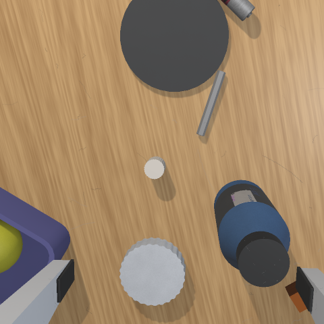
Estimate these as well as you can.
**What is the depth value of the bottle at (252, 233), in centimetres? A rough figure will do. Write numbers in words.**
Twenty-three centimetres.

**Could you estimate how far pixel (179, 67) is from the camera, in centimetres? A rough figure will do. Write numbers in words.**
Thirty-three centimetres.

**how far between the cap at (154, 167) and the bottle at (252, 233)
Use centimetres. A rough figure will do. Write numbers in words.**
Twelve centimetres.

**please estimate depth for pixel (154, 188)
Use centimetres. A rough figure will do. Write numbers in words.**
Thirty-five centimetres.

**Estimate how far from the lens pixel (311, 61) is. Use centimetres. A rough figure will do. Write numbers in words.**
Thirty-two centimetres.

